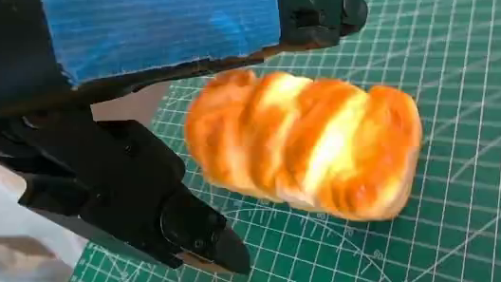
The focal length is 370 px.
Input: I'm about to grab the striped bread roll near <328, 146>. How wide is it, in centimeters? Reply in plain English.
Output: The width of the striped bread roll near <328, 146> is 5.6 centimeters.
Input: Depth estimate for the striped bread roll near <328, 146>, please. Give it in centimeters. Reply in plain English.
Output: The distance from the camera to the striped bread roll near <328, 146> is 14.7 centimeters.
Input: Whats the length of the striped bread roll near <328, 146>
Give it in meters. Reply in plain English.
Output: The estimated length of the striped bread roll near <328, 146> is 0.108 meters.
